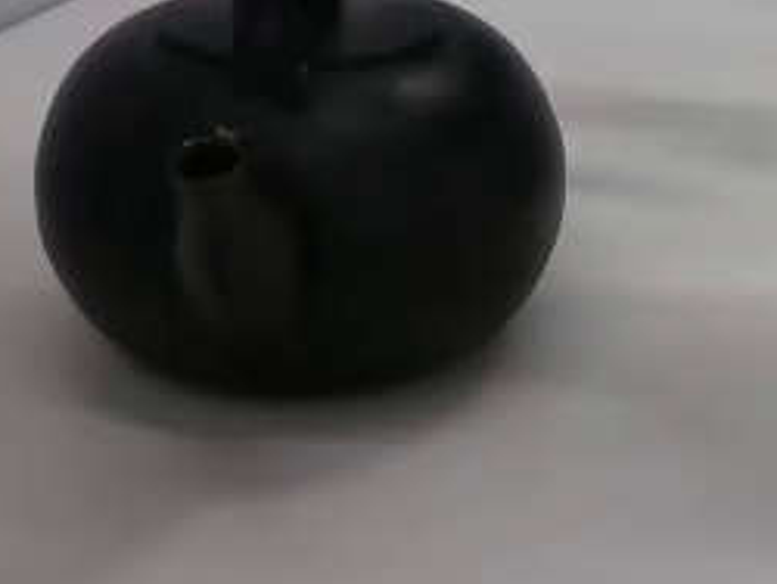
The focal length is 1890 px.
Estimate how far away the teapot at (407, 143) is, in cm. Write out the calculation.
True size ≈ 11.6 cm
Edge pixels: (136, 18), (559, 213)
Size in the image = √((559 - 136)² + (213 - 18)²) = 466 px
Depth = focal length × true size / size in the image = 1890 × 11.6 / 466 = 47.0 cm
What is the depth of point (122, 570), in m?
0.402
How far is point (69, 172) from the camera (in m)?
0.454
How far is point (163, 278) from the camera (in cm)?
44.0
